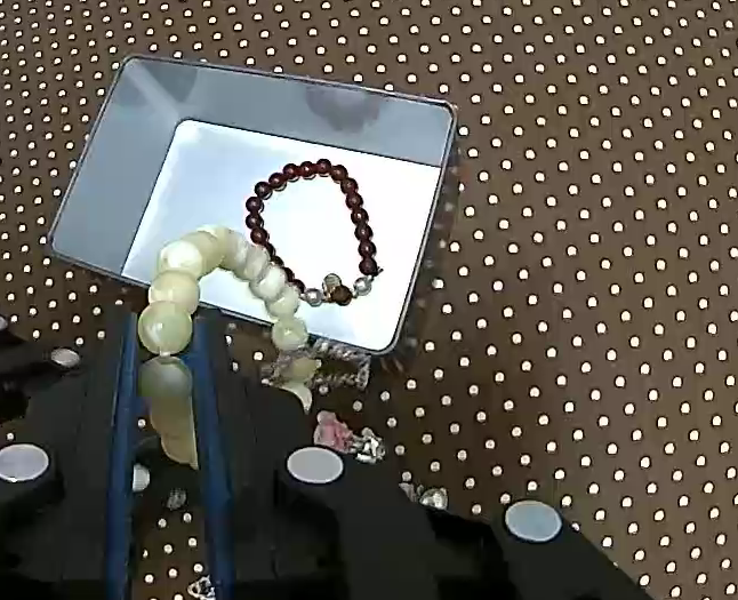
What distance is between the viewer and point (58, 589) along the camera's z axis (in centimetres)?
6.5

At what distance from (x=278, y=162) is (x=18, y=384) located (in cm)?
17.2

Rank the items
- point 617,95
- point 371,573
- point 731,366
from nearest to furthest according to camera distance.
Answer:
point 371,573
point 731,366
point 617,95

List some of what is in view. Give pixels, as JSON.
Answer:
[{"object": "pale bead bracelet", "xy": [233, 257]}]

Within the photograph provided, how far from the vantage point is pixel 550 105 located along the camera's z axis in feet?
0.999

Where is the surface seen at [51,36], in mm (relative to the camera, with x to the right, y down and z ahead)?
(-180, -151, 355)

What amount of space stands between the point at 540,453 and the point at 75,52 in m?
0.313

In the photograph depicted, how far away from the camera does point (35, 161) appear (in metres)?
0.335

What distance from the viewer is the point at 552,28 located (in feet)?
1.023

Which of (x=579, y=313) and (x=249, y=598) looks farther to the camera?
(x=579, y=313)

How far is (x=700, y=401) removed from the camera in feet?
0.882

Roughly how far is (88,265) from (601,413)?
21.2 centimetres

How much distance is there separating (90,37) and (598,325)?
0.302 m

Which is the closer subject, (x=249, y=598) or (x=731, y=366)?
(x=249, y=598)

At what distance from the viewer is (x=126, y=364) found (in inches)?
3.87

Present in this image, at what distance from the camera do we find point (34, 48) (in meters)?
0.354

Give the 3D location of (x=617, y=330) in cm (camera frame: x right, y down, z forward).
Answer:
(10.4, 1.6, 28.1)

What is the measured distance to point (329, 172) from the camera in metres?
0.304
